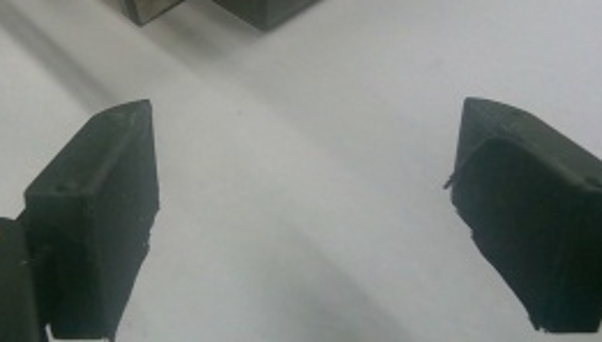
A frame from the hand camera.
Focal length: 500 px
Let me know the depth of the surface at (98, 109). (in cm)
Approximately 17.7 cm.

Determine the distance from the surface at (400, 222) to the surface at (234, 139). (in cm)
Approximately 6.2 cm.

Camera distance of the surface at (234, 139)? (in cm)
Approximately 17.3 cm.

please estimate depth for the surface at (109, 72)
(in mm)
Approximately 190 mm.

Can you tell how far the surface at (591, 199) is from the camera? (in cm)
Approximately 7.2 cm.

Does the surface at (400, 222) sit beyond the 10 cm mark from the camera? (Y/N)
Y.

